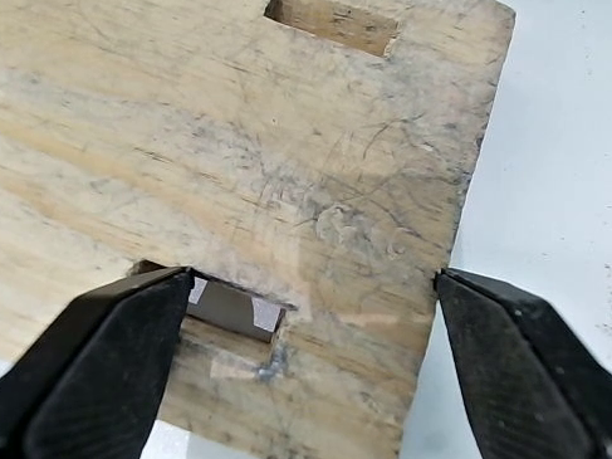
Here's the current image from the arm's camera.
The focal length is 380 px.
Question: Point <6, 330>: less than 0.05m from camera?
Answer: No

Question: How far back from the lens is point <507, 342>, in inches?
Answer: Roughly 2.5in.

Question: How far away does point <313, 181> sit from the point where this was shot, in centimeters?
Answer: About 10.3cm.

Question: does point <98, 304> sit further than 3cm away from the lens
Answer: Yes

